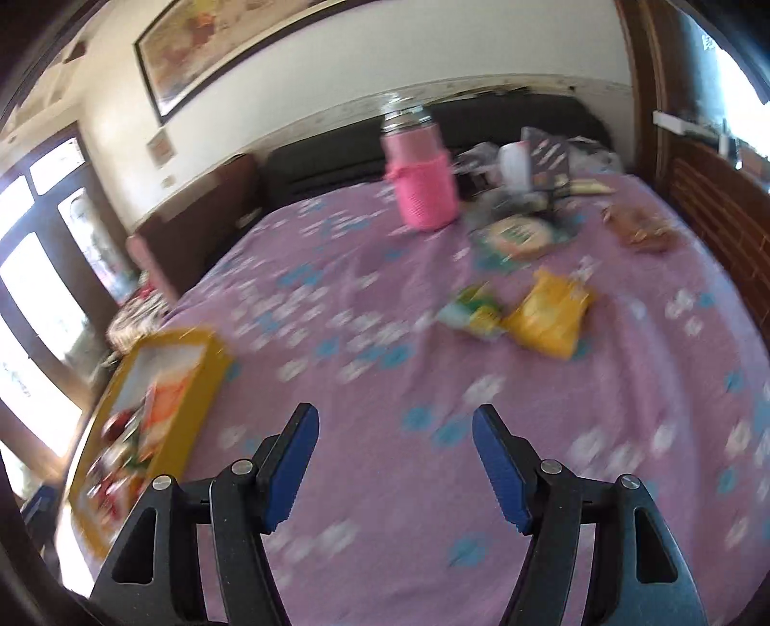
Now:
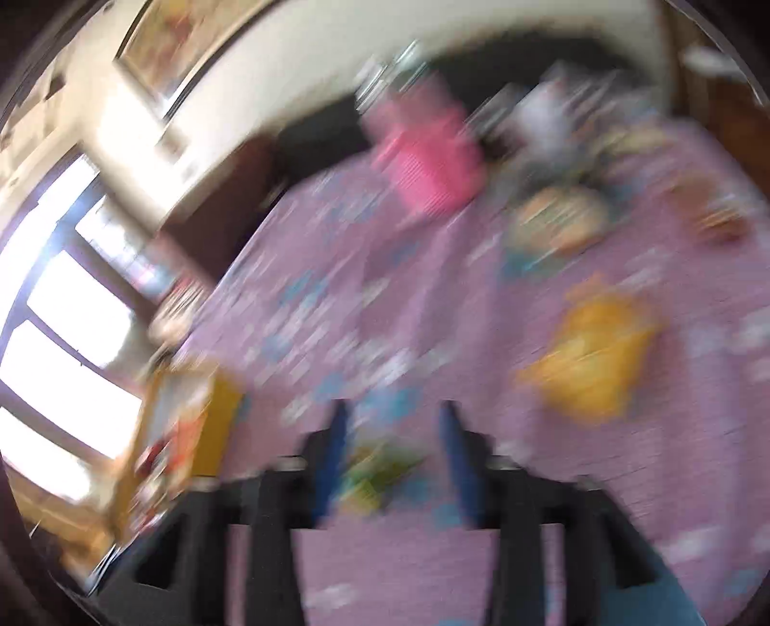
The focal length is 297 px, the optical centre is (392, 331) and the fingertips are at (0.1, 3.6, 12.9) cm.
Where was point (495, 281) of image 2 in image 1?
[468, 275]
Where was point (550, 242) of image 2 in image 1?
[513, 249]
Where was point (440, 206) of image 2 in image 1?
[428, 222]
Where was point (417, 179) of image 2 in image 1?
[412, 200]
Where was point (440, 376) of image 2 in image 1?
[427, 335]
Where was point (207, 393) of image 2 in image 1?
[195, 358]
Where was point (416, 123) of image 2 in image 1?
[415, 157]
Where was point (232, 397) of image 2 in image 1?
[223, 361]
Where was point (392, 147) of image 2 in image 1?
[393, 173]
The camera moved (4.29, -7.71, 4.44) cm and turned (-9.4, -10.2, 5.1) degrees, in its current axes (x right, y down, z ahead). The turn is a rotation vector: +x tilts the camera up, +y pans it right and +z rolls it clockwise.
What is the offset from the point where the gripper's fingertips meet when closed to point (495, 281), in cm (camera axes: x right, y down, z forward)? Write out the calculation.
Same point in image 1: (468, 275)
Lens distortion: small
Without the rotation = (468, 275) rotated by (9.4, 10.2, -5.1) degrees = (525, 207)
Parallax in y = 207 − 281 = -74 px
Pixels from centre = 207 − 331 = -124 px
Depth = (focal length × move down − pixels from centre × move ahead) ÷ parallax = (297 × (-7.71) − (-124) × 4.44) ÷ (-74) = (-2289.87 − (-550.56)) ÷ (-74) = -1739.31 ÷ (-74) = 23.5 cm
Right of the camera ≈ 8.5 cm
Down from the camera ≈ -4.1 cm
From the fingertips = (right, down, depth) − fingertips = (8.5, -4.1, 23.5) − (0.1, 3.6, 12.9) = (8.4, -7.7, 10.6) cm
Is that point where the fingertips would close? no
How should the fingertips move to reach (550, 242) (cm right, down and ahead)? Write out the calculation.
Same point in image 1: (513, 249)
Lens distortion: noticeable, but triangulation still works here
Without the rotation = (513, 249) rotated by (9.4, 10.2, -5.1) degrees = (580, 167)
Parallax in y = 167 − 242 = -75 px
Pixels from centre = 167 − 331 = -164 px
Depth = (focal length × move down − pixels from centre × move ahead) ÷ parallax = (297 × (-7.71) − (-164) × 4.44) ÷ (-75) = (-2289.87 − (-728.16)) ÷ (-75) = -1561.71 ÷ (-75) = 20.8 cm
Right of the camera ≈ 12.7 cm
Down from the camera ≈ -7.2 cm
From the fingertips = (right, down, depth) − fingertips = (12.7, -7.2, 20.8) − (0.1, 3.6, 12.9) = (12.6, -10.8, 7.9) cm
Is that point where the fingertips would close? no
